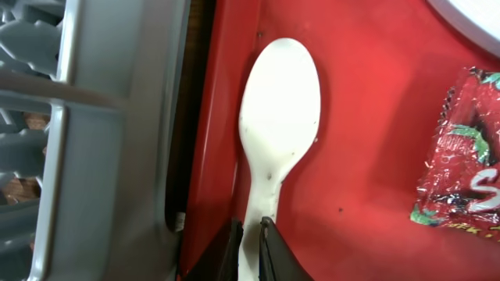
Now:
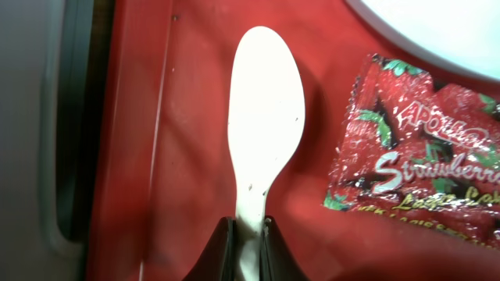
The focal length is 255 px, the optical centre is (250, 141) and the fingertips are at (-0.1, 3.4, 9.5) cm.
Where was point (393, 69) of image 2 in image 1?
[494, 83]
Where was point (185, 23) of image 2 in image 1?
[269, 38]
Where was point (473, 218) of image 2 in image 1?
out of view
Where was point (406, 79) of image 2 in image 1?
out of view
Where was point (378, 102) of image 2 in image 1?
[475, 117]
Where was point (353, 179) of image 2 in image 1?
[445, 195]
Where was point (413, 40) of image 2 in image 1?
out of view
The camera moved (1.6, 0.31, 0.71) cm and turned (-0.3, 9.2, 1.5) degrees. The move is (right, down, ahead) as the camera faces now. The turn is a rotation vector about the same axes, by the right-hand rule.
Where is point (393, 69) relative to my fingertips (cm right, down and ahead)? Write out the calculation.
In image 1: (494, 83)
Lens distortion: small
Without the rotation = (494, 83) rotated by (0.3, -9.2, -1.5) degrees = (424, 84)
Parallax in x = 424 − 393 = 31 px
Pixels from centre = 424 − 250 = 174 px
Depth = (focal length × move right − pixels from centre × move ahead) ÷ parallax = (255 × 1.6 − 174 × 0.71) ÷ 31 = (408 − 123.54) ÷ 31 = 284.46 ÷ 31 = 9.2 cm
Right of the camera = (x − centre x) × depth ÷ focal length = (393 − 250) × 9.2 ÷ 255 = 5.2 cm
Down from the camera = (y − centre y) × depth ÷ focal length = (69 − 141) × 9.2 ÷ 255 = -2.6 cm
Offset = (right, down, depth) − fingertips = (5.2, -2.6, 9.2) − (-0.1, 3.4, 9.5) = (5.3, -6.0, -0.3) cm
Would closing now pinch that exact spot? no
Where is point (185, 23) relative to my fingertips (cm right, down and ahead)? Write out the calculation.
In image 1: (269, 38)
Lens distortion: small
Without the rotation = (269, 38) rotated by (0.3, -9.2, -1.5) degrees = (225, 36)
Parallax in x = 225 − 185 = 40 px
Pixels from centre = 225 − 250 = -25 px
Depth = (focal length × move right − pixels from centre × move ahead) ÷ parallax = (255 × 1.6 − (-25) × 0.71) ÷ 40 = (408 − (-17.75)) ÷ 40 = 425.75 ÷ 40 = 10.6 cm
Right of the camera = (x − centre x) × depth ÷ focal length = (185 − 250) × 10.6 ÷ 255 = -2.7 cm
Down from the camera = (y − centre y) × depth ÷ focal length = (23 − 141) × 10.6 ÷ 255 = -4.9 cm
Offset = (right, down, depth) − fingertips = (-2.7, -4.9, 10.6) − (-0.1, 3.4, 9.5) = (-2.6, -8.3, 1.1) cm
Would closing now pinch that exact spot? no
